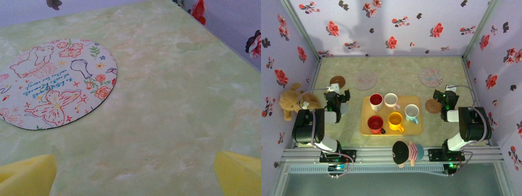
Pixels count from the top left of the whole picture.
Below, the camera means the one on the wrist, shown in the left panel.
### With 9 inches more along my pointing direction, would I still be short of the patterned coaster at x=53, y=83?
Nope.

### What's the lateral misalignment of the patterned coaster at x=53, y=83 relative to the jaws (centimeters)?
The arm's lateral step to align the jaws with the patterned coaster at x=53, y=83 is 10.9 centimeters left.

